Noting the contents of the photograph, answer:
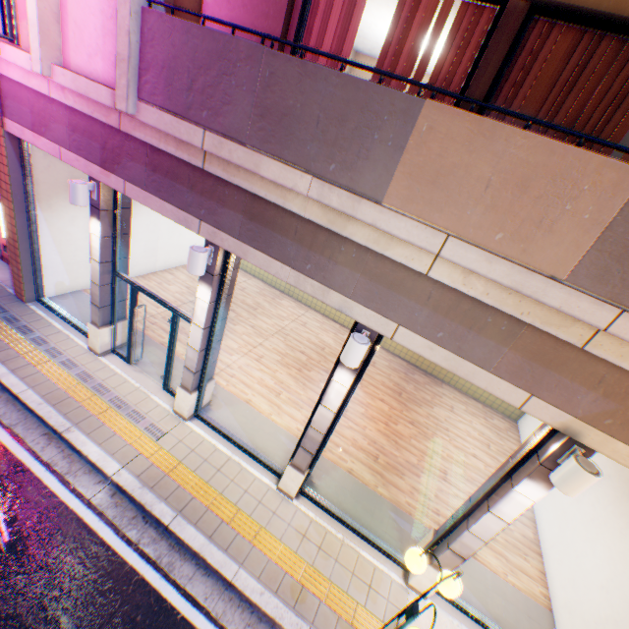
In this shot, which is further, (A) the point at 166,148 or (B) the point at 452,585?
(A) the point at 166,148

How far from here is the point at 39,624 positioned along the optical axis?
163 inches

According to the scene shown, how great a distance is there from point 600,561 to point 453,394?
6030 mm

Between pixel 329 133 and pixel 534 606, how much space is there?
9.22 m

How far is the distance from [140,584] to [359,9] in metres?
9.08

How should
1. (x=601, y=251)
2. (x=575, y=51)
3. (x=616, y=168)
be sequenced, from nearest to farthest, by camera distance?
(x=616, y=168)
(x=601, y=251)
(x=575, y=51)

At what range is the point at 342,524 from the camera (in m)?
6.30

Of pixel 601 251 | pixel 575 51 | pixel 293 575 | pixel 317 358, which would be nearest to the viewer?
pixel 601 251

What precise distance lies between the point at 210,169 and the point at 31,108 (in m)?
4.48

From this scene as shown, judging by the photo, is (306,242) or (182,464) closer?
(306,242)

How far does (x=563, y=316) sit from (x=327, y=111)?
340 centimetres

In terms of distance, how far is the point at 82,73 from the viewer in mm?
5121

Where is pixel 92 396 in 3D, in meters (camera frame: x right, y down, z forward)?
(-4.82, 1.78, 6.84)

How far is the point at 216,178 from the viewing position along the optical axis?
4.71 meters

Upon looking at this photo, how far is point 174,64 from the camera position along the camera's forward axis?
4.18 meters

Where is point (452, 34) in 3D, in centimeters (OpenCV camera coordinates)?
(183, -370, 416)

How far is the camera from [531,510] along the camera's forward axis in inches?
323

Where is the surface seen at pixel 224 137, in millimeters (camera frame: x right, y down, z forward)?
(-1209, -2384, 4227)

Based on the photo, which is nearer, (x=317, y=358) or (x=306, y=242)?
(x=306, y=242)

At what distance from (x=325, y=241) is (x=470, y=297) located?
196 cm

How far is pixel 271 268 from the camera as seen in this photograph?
189 inches

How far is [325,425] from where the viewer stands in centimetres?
540

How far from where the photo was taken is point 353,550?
19.5ft
